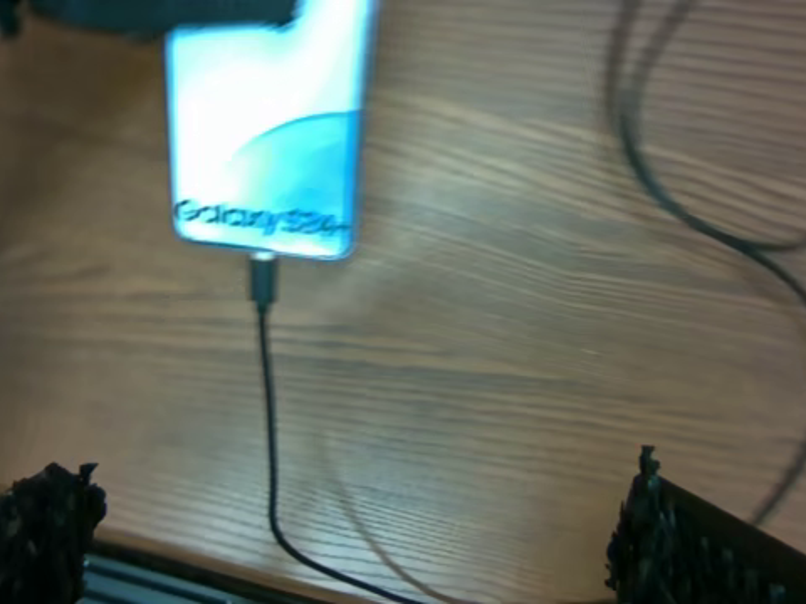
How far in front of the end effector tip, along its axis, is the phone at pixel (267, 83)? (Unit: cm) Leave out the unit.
13.9
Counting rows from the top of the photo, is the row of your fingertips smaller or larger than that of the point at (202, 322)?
larger
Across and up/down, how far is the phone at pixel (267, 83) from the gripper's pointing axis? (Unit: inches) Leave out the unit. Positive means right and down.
(-1.4, -2.4)
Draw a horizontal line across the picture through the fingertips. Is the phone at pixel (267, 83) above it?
yes
